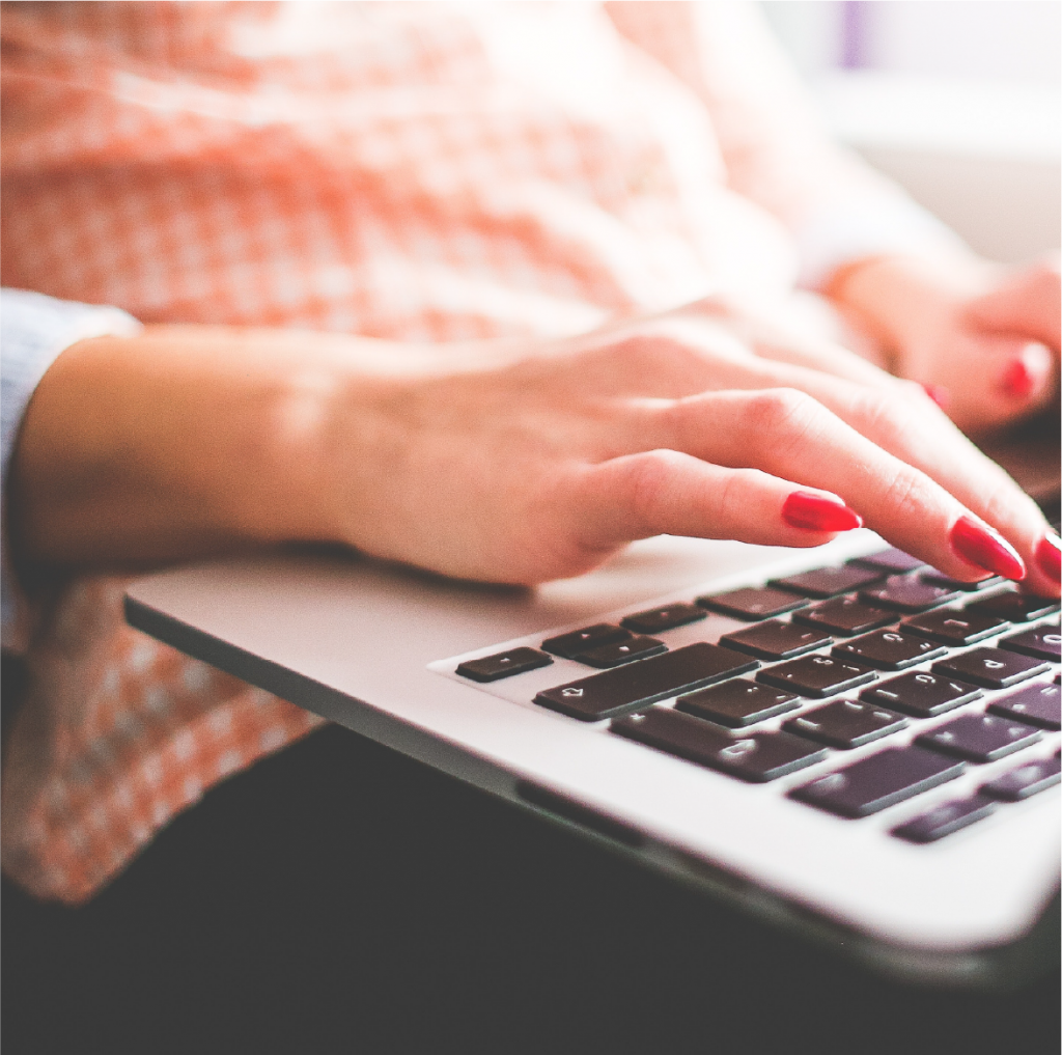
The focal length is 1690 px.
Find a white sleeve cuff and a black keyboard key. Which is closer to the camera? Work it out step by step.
White sleeve cuff: pixel (869, 236), depth ≈ 54.1 cm
Black keyboard key: pixel (645, 683), depth ≈ 26.4 cm
Compare the depths: 26.4 < 54.1
Closer to the camera: black keyboard key
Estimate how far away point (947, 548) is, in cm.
28.4
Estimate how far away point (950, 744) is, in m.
0.240
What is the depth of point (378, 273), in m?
0.396
